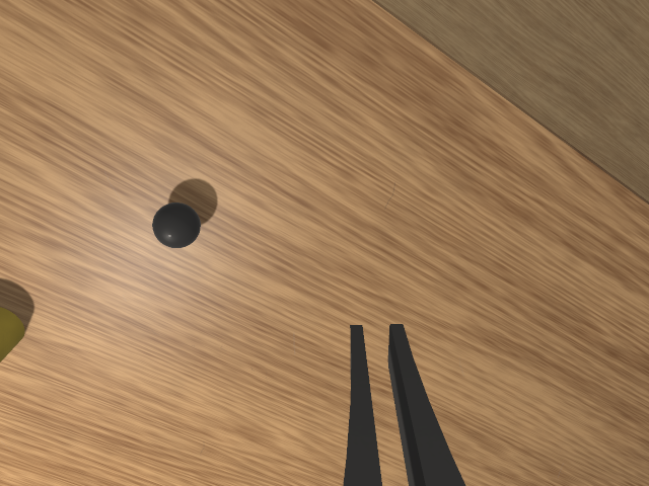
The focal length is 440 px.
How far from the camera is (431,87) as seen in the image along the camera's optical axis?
1.136 feet

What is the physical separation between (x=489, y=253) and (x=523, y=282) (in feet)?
0.17

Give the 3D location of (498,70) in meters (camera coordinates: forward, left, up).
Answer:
(1.156, -0.459, 0.456)

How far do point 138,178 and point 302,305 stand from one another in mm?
194

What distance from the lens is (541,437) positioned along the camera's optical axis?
21.15 inches

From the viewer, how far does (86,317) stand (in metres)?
0.45

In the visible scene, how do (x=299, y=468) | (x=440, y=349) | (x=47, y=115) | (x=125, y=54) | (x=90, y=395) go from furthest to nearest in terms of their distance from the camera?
(x=299, y=468)
(x=90, y=395)
(x=440, y=349)
(x=47, y=115)
(x=125, y=54)

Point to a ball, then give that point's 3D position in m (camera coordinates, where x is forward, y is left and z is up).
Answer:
[176, 225], at (0.362, 0.122, 0.015)

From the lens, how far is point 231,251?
0.42m

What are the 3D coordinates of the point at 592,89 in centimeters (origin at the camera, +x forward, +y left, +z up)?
(117.8, -72.1, 41.3)

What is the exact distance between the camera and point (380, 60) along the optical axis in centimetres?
33.7

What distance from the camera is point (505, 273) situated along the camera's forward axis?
427mm

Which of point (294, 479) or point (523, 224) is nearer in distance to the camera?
point (523, 224)

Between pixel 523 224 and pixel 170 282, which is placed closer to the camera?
pixel 523 224

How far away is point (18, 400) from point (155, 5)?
0.47m

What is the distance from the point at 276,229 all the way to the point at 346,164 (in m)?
0.09

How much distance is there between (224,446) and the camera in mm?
545

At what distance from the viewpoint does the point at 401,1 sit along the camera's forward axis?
3.548ft
